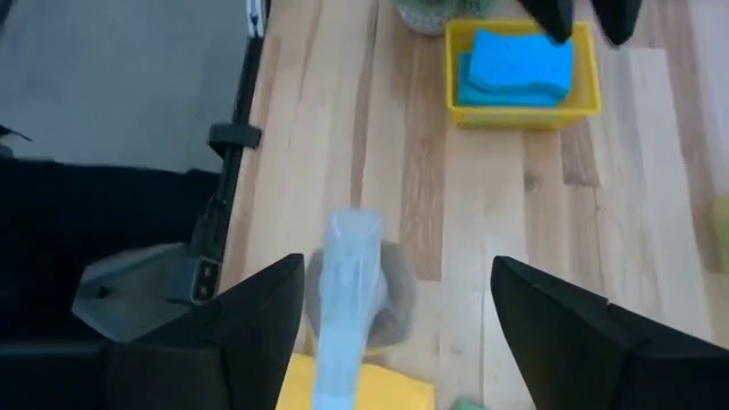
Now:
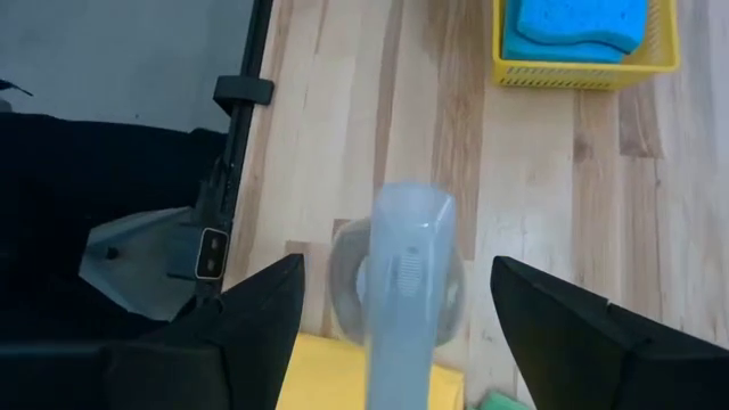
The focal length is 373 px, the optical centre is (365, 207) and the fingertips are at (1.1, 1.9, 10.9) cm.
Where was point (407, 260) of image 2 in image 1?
[346, 261]
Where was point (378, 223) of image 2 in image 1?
[329, 236]
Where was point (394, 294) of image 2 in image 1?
[337, 287]
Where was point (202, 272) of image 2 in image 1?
[196, 297]
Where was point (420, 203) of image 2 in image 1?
[358, 222]
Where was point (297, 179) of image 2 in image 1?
[282, 212]
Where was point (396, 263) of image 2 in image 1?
[338, 264]
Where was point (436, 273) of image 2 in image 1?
[366, 270]
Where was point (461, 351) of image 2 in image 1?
[432, 363]
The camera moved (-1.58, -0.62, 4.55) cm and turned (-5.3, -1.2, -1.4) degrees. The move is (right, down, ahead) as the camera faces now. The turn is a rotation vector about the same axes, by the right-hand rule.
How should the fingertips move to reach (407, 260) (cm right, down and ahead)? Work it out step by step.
Same point in image 1: (346, 261)
Lens distortion: small
Without the rotation = (346, 261) rotated by (5.3, 1.2, 1.4) degrees = (353, 226)
Disparity in x = 353 - 407 = -54 px
Pixels from centre = 353 - 365 = -12 px
Depth = (focal length * move right - pixels from centre * move ahead) / disparity = (373 * (-1.58) - (-12) * 4.55) / (-54) = (-589.34 - (-54.6)) / (-54) = -534.74 / (-54) = 9.9 cm
Right of the camera = (x - centre x) * depth / focal length = (407 - 365) * 9.9 / 373 = 1.1 cm
Down from the camera = (y - centre y) * depth / focal length = (260 - 207) * 9.9 / 373 = 1.4 cm
From the fingertips = (right, down, depth) - fingertips = (1.1, 1.4, 9.9) - (1.1, 1.9, 10.9) = (0.0, -0.5, -1.0) cm
Between the fingers? yes
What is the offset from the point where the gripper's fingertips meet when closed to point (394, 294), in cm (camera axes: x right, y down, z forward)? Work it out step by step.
Same point in image 1: (337, 287)
Lens distortion: small
Without the rotation = (337, 287) rotated by (5.3, 1.2, 1.4) degrees = (344, 251)
Disparity in x = 344 - 394 = -50 px
Pixels from centre = 344 - 365 = -21 px
Depth = (focal length * move right - pixels from centre * move ahead) / disparity = (373 * (-1.58) - (-21) * 4.55) / (-50) = (-589.34 - (-95.55)) / (-50) = -493.79 / (-50) = 9.9 cm
Right of the camera = (x - centre x) * depth / focal length = (394 - 365) * 9.9 / 373 = 0.8 cm
Down from the camera = (y - centre y) * depth / focal length = (294 - 207) * 9.9 / 373 = 2.3 cm
From the fingertips = (right, down, depth) - fingertips = (0.8, 2.3, 9.9) - (1.1, 1.9, 10.9) = (-0.3, 0.4, -1.0) cm
Between the fingers? yes
